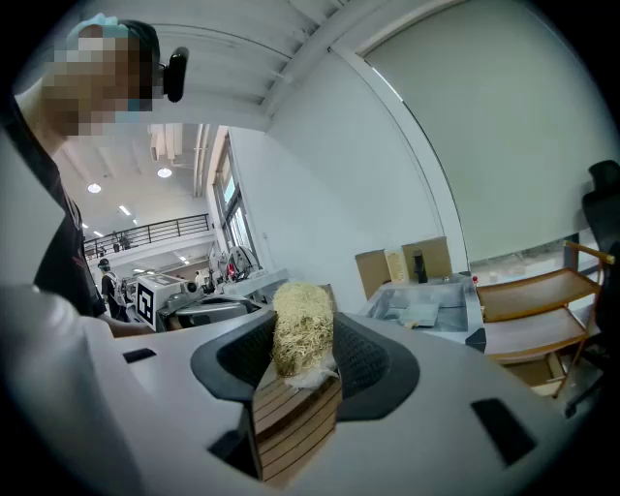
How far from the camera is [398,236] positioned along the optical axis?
2.725 feet

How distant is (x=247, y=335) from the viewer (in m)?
0.075

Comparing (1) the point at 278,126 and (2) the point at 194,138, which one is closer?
(1) the point at 278,126

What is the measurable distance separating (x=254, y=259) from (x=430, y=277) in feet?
5.770

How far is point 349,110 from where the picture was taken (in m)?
0.830

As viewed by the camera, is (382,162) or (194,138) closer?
(382,162)

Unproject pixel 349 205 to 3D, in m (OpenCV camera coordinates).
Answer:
(0.304, -0.277, 1.044)

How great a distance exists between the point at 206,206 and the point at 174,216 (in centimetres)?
153.1

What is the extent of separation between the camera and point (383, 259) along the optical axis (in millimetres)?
914

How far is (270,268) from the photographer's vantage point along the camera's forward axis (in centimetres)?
221.4

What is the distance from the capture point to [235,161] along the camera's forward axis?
2.495 meters

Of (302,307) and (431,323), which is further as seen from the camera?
(431,323)

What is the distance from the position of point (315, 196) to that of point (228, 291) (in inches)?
44.64

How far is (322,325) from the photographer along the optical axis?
0.330 ft

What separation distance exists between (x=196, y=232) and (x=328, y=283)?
6.717 metres

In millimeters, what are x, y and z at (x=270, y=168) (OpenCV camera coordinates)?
(-467, -936, 1674)

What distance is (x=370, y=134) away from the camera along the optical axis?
2.585 ft
